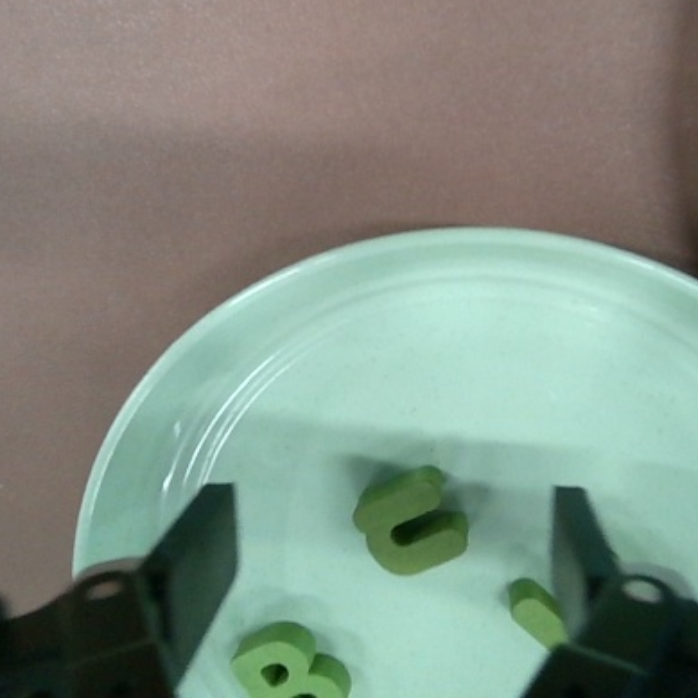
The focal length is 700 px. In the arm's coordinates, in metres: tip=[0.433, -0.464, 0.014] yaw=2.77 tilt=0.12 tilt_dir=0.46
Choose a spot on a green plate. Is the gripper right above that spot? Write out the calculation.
Green plate: at (304, 329)
Going straight down, the gripper lands at: (397, 518)
Error right in the picture ≈ -0.021 m
Error up in the picture ≈ 0.049 m
Picture right, in the arm's axes = (cos(yaw), sin(yaw)) = (cos(2.77), sin(2.77)) = (-0.932, 0.363)
Picture up, in the arm's axes = (-sin(yaw), cos(yaw)) = (-0.363, -0.932)
Move = error right × picture right + error up × picture up = -0.021 × (-0.932, 0.363) + 0.049 × (-0.363, -0.932) = (0.002, -0.053) m
Target = tip + move = (0.433, -0.464) + (0.002, -0.053) = (0.435, -0.517) m
Length of the move = √(0.002² + (-0.053)²) = 0.053 m
Lined up (within 0.02 m)? 0.053 ≥ 0.02, so no
